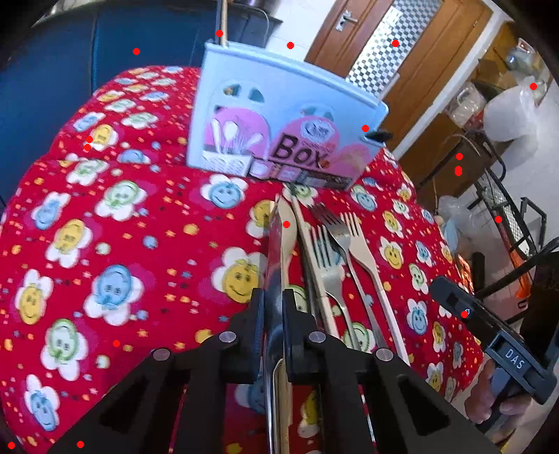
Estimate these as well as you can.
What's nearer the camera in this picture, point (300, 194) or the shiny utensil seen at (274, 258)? shiny utensil seen at (274, 258)
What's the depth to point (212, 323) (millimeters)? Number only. 118
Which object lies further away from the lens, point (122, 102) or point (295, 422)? point (122, 102)
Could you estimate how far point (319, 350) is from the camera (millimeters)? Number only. 72
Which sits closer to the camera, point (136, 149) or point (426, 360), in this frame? point (426, 360)
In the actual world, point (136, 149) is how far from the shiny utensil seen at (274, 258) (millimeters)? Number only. 184
